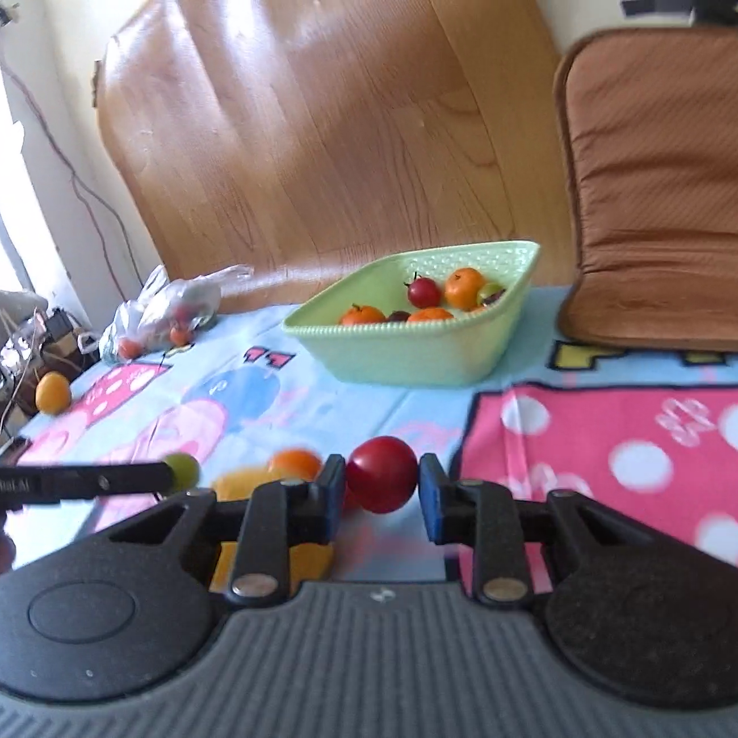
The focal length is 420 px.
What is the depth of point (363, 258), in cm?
52.5
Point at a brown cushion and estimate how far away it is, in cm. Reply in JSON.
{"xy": [703, 188], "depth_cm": 26.4}
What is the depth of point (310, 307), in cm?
34.7
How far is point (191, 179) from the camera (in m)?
0.589
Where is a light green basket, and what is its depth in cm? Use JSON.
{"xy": [447, 352], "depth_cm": 25.0}
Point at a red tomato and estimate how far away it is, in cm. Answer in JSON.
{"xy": [382, 474], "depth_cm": 13.4}
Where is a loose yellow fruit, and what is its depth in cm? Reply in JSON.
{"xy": [53, 392], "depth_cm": 50.4}
